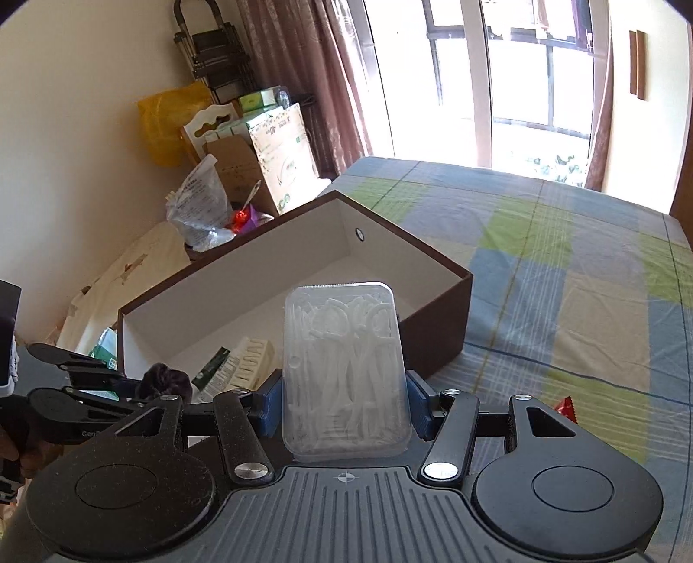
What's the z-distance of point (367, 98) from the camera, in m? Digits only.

1.52

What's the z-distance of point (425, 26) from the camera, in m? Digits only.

1.35

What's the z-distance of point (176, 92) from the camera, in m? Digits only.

1.21

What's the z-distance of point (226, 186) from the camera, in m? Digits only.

1.28

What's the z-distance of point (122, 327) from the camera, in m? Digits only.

0.34

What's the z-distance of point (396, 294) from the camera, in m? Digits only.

0.44

